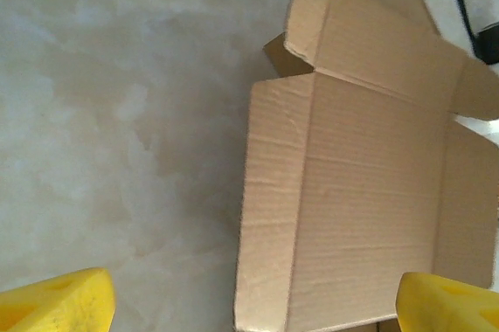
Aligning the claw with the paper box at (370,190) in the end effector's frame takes 7.1 cm to the right and 3.6 cm down.
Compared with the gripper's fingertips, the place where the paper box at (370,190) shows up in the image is higher.
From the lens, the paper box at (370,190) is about 21.2 cm away.
